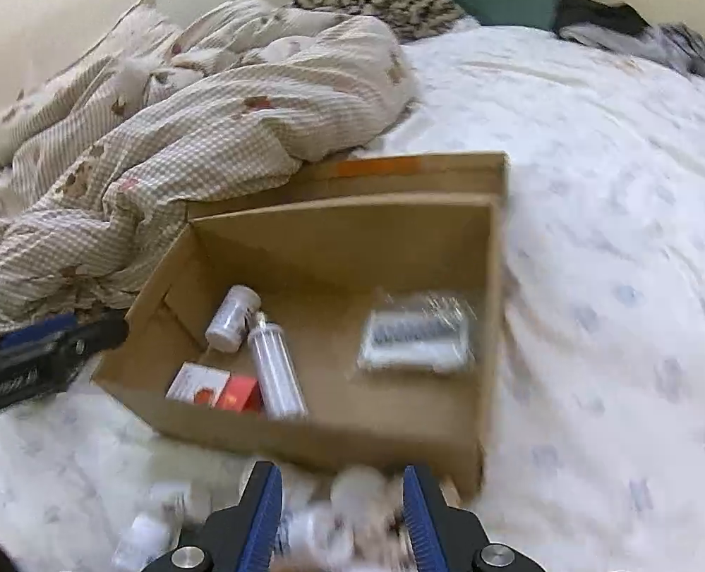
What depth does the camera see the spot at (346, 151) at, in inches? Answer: 22.6 in
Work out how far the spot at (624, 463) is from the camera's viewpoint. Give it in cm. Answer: 23.9 cm
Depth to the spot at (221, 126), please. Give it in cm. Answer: 42.1 cm
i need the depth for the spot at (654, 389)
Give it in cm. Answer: 26.5 cm
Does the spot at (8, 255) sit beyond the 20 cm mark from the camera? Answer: yes
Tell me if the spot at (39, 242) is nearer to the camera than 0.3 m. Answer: no
